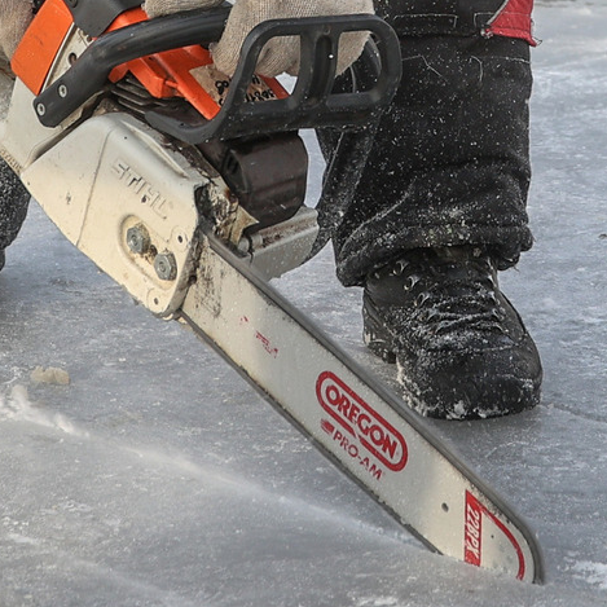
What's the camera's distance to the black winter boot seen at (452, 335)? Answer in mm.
1679 millimetres
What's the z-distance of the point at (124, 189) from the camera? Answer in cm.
148.8 centimetres
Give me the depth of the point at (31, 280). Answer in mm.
1992 millimetres
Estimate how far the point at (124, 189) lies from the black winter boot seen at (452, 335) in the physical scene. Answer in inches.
14.5 inches
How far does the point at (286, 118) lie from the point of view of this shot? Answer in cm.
141.7 centimetres
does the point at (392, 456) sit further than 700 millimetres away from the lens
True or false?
true
